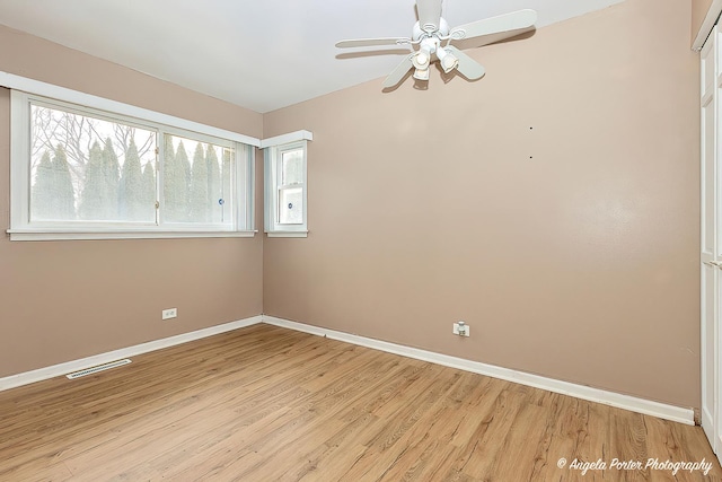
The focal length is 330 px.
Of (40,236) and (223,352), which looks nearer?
(40,236)

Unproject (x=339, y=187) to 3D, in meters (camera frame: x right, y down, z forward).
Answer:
(-0.24, -0.59, 3.70)

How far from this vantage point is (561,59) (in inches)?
97.0

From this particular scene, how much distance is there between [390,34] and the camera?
2.64m

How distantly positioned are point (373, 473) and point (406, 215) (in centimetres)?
213

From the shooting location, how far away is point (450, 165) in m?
2.96

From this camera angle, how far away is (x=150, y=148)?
3.37 m

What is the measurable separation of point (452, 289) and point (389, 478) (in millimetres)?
1663

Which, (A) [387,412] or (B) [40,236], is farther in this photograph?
(B) [40,236]

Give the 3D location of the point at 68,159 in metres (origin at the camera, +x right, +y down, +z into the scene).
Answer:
(-2.50, -0.69, 2.86)

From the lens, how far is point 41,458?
5.79ft

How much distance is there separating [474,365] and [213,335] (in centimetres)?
284

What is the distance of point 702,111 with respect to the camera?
6.59 ft

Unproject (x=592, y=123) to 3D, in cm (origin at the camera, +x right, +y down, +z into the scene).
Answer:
(163, -83, 236)

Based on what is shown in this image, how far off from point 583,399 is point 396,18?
9.99 feet

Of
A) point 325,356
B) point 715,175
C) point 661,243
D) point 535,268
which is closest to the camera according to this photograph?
point 715,175

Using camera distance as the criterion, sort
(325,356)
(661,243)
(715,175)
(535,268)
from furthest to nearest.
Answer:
(325,356) → (535,268) → (661,243) → (715,175)

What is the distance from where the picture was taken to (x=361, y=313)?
356 centimetres

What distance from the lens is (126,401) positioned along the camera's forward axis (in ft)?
7.77

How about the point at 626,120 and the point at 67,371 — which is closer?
the point at 626,120

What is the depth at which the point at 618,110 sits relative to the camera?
89.5 inches

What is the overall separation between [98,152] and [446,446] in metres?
3.64

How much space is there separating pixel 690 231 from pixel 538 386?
1443 mm
